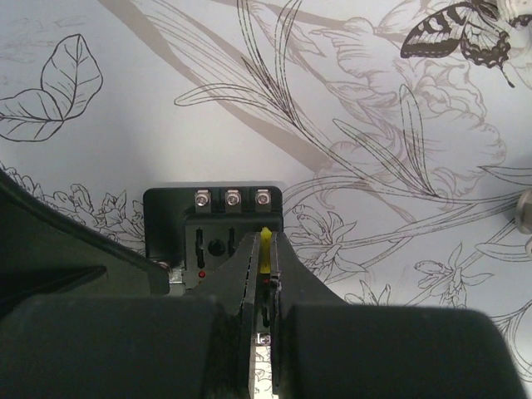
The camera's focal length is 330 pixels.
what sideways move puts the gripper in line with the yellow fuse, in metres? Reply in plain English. Probably 0.004 m right.
